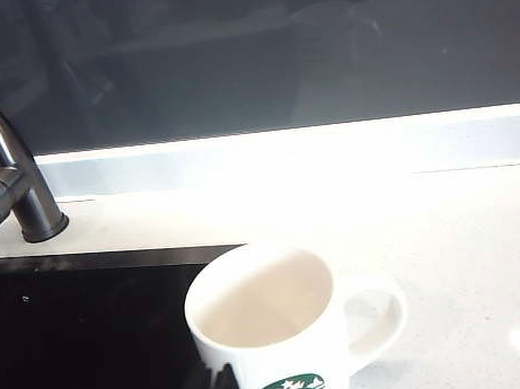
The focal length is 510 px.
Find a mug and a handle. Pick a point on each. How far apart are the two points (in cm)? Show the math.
Mug: pixel (264, 306), depth: about 32.1 cm
Handle: pixel (387, 328), depth: about 32.3 cm
Difference in the image plane: about 7.8 cm
Depth difference = 32.3 - 32.1 = 0.2 cm
Distance = sqrt(difference in the image plane^2 + depth difference^2) = sqrt(7.8^2 + 0.2^2) = 7.8 cm
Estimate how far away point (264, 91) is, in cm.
50.9
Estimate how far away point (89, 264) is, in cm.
47.9
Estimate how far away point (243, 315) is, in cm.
31.5
